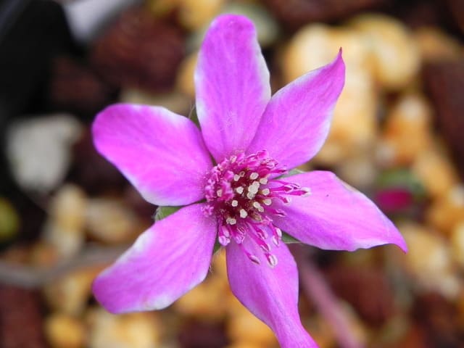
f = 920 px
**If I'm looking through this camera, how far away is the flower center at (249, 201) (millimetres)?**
70

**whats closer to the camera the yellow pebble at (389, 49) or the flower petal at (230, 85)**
flower petal

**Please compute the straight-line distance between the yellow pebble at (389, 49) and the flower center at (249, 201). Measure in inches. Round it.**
2

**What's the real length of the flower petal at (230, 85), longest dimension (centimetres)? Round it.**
1

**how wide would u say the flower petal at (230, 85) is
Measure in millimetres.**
5

